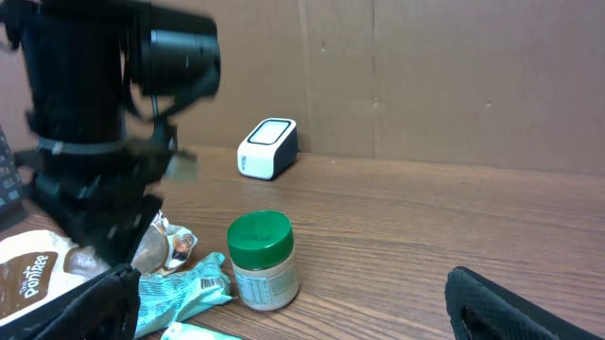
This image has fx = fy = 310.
Need the green-lidded jar near [259, 234]'s length. Give it in centimetres.
10.1cm
Is the width of the green-lidded jar near [259, 234] above 3cm?
yep
